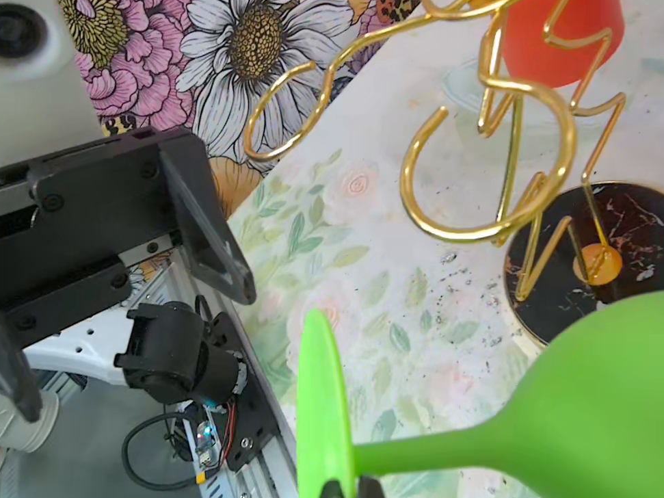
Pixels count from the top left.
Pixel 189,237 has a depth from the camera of 228 millimetres.
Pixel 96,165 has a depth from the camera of 199 millimetres.
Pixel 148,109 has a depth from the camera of 678 millimetres.
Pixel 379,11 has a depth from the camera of 764 millimetres.
